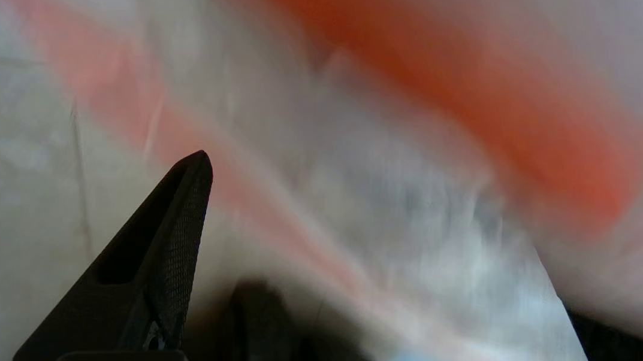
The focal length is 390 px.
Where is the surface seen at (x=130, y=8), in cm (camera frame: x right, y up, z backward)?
(-16.1, 14.5, -32.7)

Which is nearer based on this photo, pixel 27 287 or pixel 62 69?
pixel 62 69

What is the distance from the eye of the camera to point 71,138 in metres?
0.370

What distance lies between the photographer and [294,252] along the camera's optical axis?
518 mm

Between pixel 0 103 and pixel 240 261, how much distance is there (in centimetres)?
29.6

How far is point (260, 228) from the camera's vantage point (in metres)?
0.481

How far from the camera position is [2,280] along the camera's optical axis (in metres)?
0.435

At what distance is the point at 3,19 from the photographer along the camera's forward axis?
1.015 ft

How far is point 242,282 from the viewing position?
526 millimetres

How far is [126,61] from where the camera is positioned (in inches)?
13.67

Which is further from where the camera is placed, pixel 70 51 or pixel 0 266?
pixel 0 266

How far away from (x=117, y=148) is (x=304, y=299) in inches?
12.99

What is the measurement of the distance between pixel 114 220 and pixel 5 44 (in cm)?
19.3

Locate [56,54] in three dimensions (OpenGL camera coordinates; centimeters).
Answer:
(-22.6, 10.7, -33.0)

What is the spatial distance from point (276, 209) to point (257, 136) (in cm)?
10.5

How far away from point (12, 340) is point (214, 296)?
0.245 m

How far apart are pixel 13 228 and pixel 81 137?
0.133 m

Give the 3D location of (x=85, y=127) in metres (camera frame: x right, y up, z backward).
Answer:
(-0.223, 0.050, -0.368)

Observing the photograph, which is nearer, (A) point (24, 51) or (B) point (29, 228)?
(A) point (24, 51)

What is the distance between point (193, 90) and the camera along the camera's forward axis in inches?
14.36

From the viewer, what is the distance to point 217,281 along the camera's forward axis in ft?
1.682
